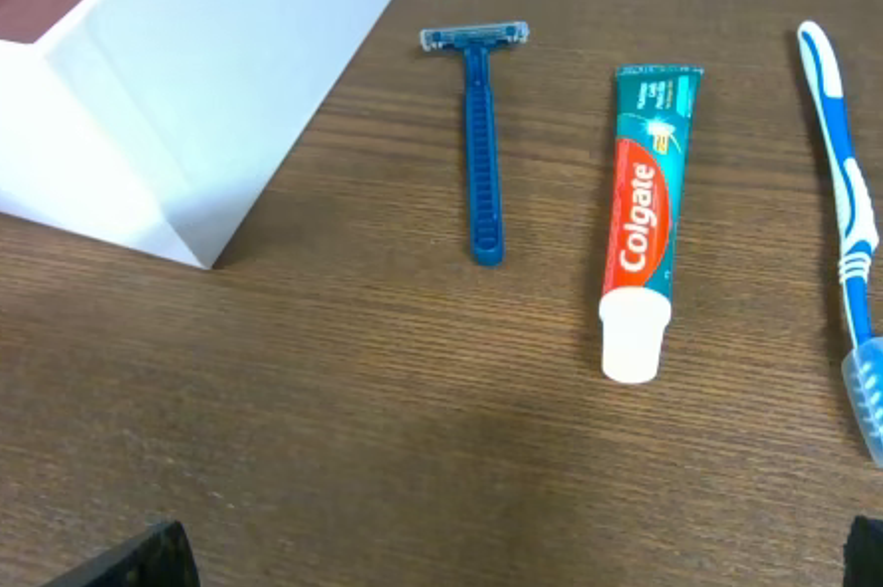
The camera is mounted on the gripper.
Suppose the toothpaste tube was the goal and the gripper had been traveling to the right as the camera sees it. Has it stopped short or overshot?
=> stopped short
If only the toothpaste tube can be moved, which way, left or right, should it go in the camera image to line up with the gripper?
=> left
